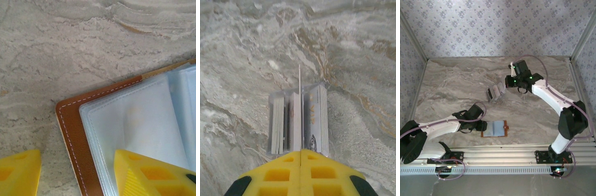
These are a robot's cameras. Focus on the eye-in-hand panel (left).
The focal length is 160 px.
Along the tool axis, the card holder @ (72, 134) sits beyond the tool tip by 6 mm.
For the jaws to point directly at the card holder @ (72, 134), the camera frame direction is up.
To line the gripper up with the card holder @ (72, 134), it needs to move 3 mm to the left.
